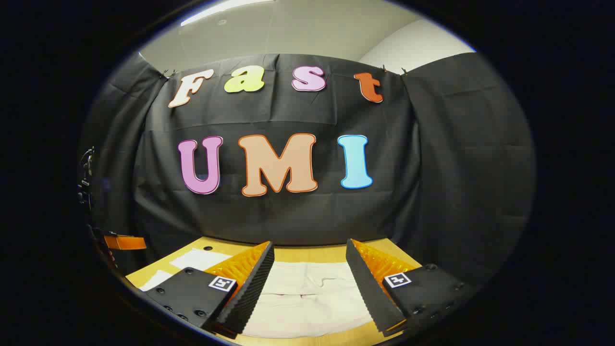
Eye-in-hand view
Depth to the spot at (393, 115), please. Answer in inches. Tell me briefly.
It's about 29.1 in away.
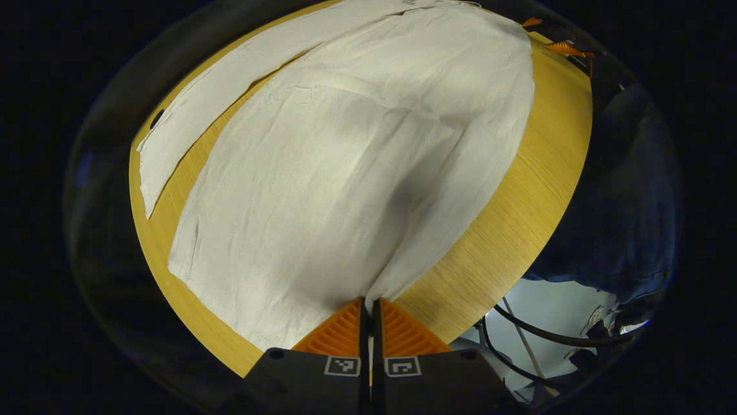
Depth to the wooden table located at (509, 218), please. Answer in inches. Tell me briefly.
It's about 5.4 in away.
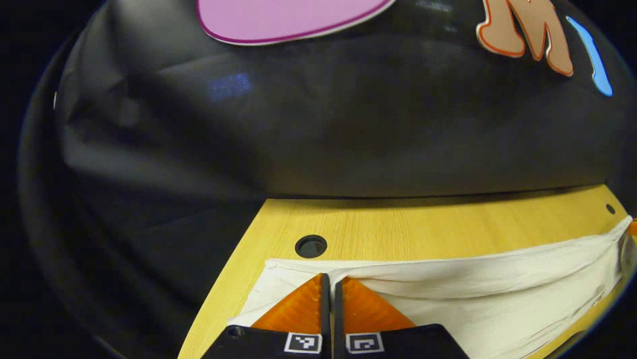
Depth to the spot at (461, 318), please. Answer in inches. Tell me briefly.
It's about 4.9 in away.
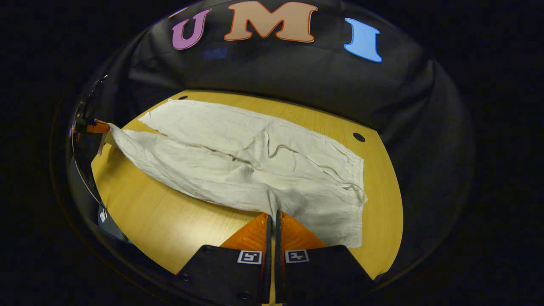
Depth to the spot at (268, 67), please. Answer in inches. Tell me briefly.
It's about 15.6 in away.
